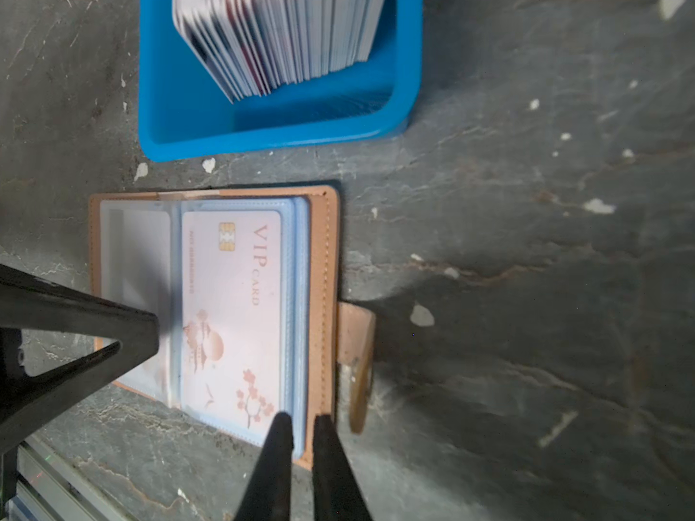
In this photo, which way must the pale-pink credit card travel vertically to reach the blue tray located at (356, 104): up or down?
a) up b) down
a
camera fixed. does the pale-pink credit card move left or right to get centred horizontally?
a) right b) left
a
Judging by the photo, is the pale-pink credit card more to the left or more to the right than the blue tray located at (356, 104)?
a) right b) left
b
